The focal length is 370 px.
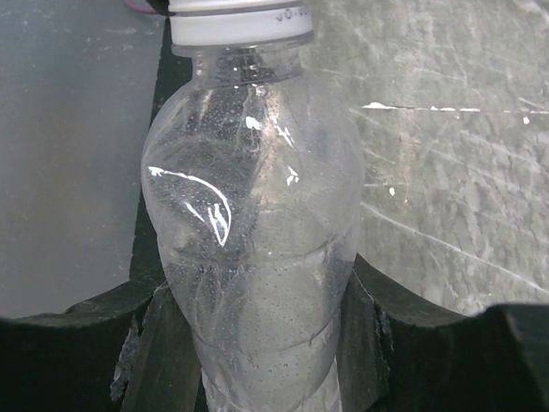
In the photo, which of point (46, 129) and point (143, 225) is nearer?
point (143, 225)

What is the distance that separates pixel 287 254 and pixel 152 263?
1.050 ft

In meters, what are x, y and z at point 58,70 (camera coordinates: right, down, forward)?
(-0.249, -0.156, 0.423)

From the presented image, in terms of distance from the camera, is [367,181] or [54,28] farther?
[54,28]

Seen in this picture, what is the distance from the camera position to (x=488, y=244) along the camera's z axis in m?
0.326

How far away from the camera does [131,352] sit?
7.0cm

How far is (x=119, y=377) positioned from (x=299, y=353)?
0.041 m

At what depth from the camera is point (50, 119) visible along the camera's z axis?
0.415m

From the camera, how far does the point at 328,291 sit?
0.087 meters

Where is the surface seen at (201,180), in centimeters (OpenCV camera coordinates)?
(-1.5, -0.5, 7.7)

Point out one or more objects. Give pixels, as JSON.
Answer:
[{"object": "clear bottle", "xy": [258, 255]}]

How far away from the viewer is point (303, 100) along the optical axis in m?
0.077

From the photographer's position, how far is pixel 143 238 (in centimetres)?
37.4

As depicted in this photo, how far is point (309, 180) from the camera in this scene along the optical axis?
7.6 cm

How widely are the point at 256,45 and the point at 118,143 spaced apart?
36.5 centimetres

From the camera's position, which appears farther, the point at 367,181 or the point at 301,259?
the point at 367,181

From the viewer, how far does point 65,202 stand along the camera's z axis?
1.298ft

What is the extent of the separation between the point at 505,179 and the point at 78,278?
426mm
